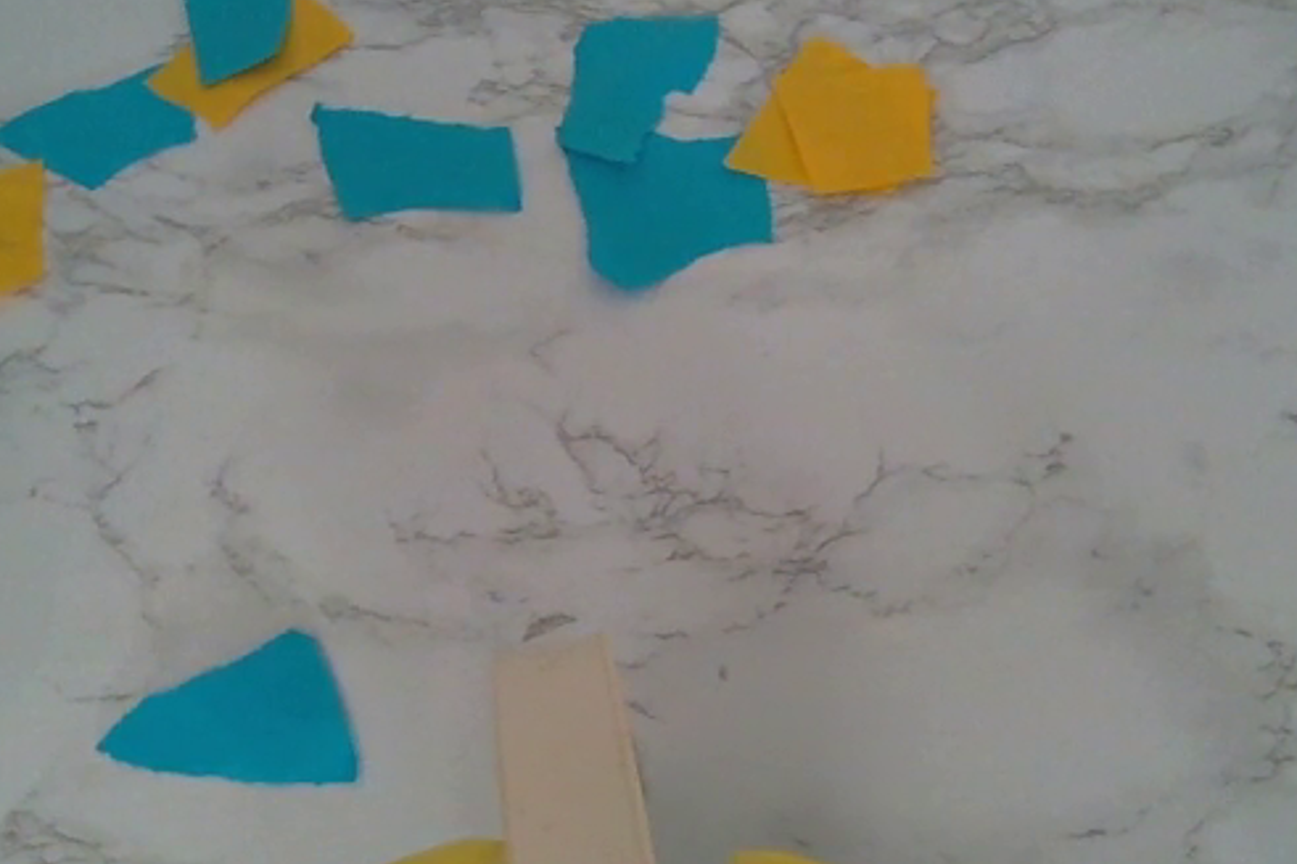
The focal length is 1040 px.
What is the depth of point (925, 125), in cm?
34.4
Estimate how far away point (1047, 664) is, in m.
0.272
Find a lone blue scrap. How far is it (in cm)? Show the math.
Location: (244, 717)
Edge pixels: (133, 708), (344, 708)
Size in pixels = 344 - 133 = 211 px
Physical size ≈ 5.7 cm
Depth = focal length * physical size / size in pixels = 1040 * 5.7 / 211 = 28.1 cm
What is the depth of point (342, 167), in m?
0.349
